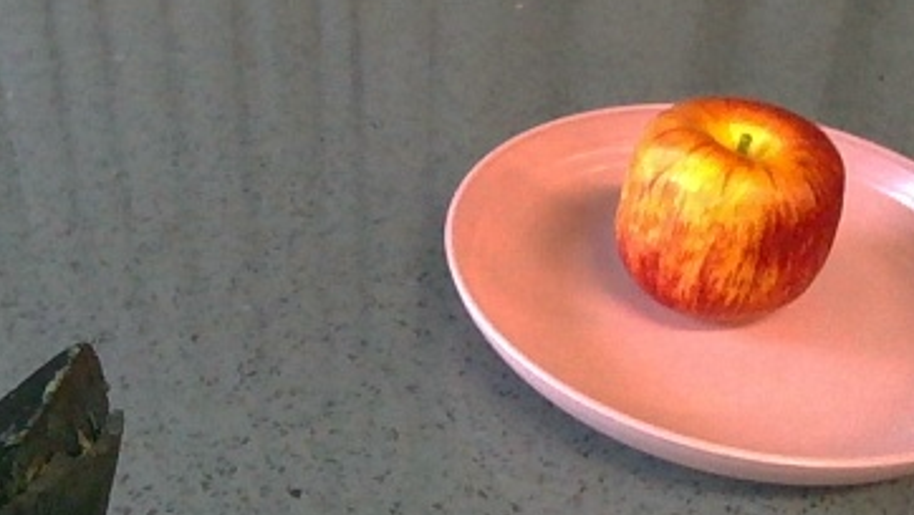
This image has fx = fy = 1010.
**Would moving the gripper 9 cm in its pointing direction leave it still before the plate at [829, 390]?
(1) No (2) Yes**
2

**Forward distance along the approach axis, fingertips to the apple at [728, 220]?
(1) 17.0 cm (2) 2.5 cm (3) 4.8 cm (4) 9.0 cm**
1

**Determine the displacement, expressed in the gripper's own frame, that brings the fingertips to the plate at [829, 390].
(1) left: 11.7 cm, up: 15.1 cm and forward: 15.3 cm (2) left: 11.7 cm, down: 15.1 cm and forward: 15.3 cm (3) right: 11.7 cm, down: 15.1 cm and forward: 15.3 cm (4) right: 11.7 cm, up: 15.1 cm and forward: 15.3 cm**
3

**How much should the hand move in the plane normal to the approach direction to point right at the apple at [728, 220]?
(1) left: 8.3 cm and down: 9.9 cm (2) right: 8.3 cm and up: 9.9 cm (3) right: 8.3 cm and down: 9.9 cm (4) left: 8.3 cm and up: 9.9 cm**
3

